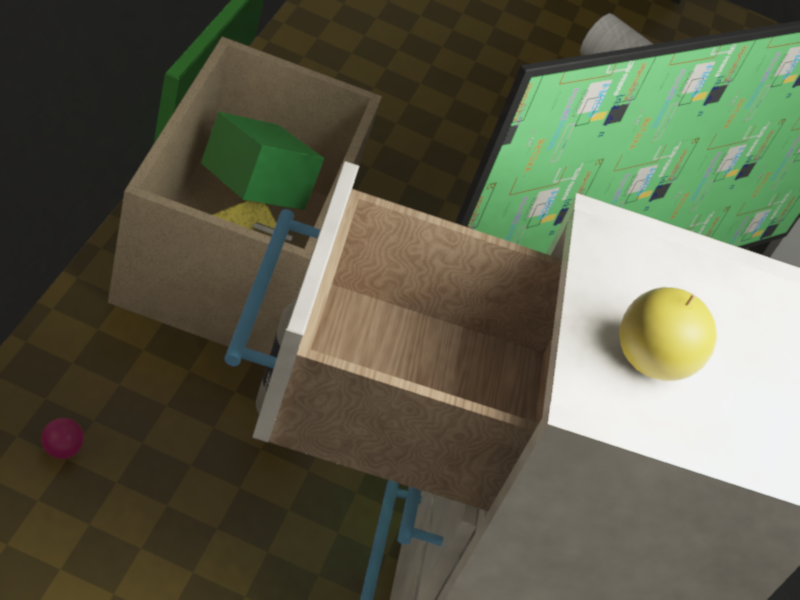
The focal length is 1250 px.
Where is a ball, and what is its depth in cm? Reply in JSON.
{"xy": [62, 438], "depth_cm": 119.8}
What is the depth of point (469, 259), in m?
0.995
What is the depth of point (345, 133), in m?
1.507
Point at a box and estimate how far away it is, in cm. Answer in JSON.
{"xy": [261, 161], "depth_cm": 134.8}
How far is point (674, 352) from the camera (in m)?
0.821
